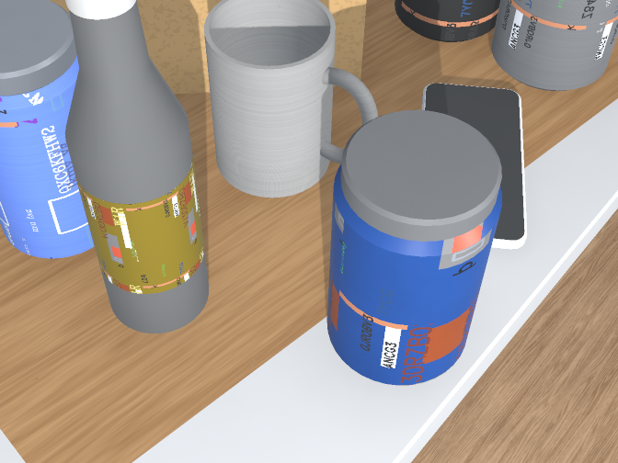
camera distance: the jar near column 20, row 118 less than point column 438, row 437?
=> yes
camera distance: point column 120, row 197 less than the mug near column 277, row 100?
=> yes
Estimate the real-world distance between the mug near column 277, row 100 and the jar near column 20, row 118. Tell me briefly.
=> Estimated: 14.7 centimetres.
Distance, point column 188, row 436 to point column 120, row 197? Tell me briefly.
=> Around 13.9 centimetres, point to point.
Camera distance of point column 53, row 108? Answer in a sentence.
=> Point column 53, row 108 sits about 47.6 centimetres away.
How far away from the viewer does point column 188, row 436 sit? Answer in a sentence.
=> I'd say 49.1 centimetres.
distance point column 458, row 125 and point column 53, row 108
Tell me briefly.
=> Just about 20.9 centimetres.
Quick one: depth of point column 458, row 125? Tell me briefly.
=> Around 44.3 centimetres.
